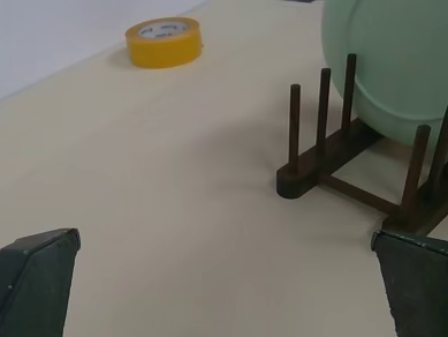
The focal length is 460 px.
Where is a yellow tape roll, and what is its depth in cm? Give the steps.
Position in the image: (161, 42)
Opposite edges: (128, 47), (200, 38)
Size in the image = √((200 − 128)² + (47 − 38)²) = 73 px
Physical size ≈ 9.8 cm
Depth = focal length × physical size / size in the image = 460 × 9.8 / 73 = 61.8 cm
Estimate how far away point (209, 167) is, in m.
0.409
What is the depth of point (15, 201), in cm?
40.4
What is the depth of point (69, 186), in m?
0.411
